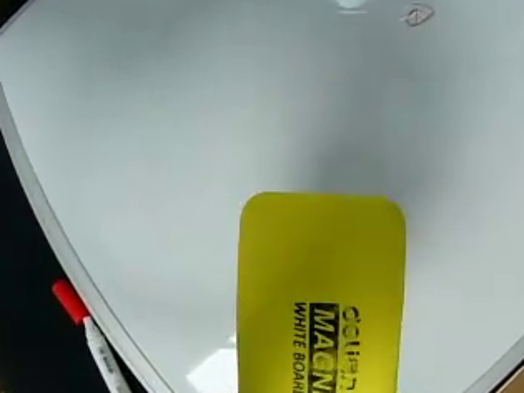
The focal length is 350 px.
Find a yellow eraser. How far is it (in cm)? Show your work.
Position in the image: (323, 257)
Endpoints: (238, 358), (396, 358)
Span in the image = 396 - 238 = 158 px
Physical span ≈ 4.2 cm
Depth = focal length · physical span / span in the image = 350 · 4.2 / 158 = 9.3 cm
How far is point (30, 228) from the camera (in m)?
0.222
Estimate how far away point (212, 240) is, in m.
0.230
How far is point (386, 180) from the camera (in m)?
0.235
